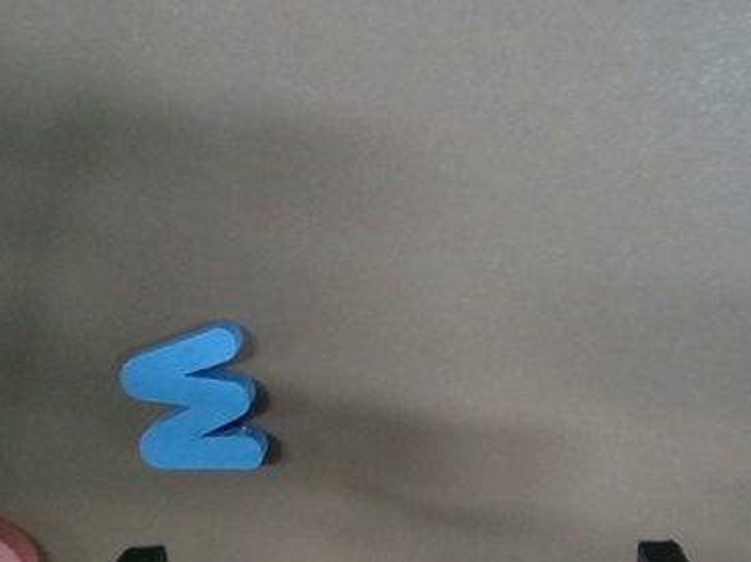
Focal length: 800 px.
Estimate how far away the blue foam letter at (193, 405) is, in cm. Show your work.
Physical size ≈ 3.5 cm
Edge pixels: (176, 339), (210, 467)
Size in the image = sqrt((210 - 176)^2 + (467 - 339)^2) = 132 px
Depth = focal length * physical size / size in the image = 800 * 3.5 / 132 = 21.2 cm
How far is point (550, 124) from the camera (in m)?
0.198
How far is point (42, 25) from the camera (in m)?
0.193
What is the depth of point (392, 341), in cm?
20.8
